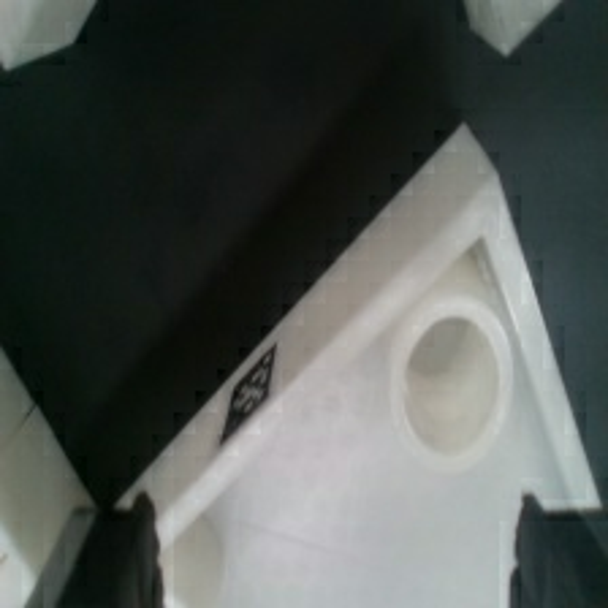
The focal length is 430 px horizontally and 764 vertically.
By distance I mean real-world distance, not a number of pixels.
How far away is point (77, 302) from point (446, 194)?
0.13m

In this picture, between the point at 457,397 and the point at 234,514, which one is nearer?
the point at 457,397

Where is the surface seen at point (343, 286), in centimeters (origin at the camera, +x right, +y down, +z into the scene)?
(1.1, -0.2, 13.1)

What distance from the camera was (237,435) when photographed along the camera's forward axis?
12.7 cm

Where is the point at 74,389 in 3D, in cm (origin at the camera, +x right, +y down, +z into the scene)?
(-8.9, 1.9, 16.5)

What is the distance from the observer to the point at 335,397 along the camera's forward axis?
6.16 inches

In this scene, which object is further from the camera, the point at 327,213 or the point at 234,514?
the point at 234,514

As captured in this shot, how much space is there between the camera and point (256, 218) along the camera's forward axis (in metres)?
0.14

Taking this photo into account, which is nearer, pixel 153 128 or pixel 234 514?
pixel 153 128

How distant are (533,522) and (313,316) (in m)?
0.07

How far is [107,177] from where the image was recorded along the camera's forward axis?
143 mm

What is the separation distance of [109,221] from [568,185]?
14.9cm

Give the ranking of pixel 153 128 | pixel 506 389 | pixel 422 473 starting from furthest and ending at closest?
pixel 422 473
pixel 153 128
pixel 506 389

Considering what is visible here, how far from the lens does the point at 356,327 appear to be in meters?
0.11

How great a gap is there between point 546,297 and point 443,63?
0.06 meters

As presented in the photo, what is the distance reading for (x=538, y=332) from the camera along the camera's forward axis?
4.41 inches

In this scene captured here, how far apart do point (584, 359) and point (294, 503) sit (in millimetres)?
107

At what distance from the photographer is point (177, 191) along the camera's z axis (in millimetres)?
142

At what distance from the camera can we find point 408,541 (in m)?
0.17

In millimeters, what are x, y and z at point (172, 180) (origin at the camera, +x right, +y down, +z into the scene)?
(-45, -22, 141)

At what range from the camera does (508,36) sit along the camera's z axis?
0.10m

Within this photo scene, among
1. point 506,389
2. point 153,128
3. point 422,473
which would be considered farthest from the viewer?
point 422,473

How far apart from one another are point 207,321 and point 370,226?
0.199 feet
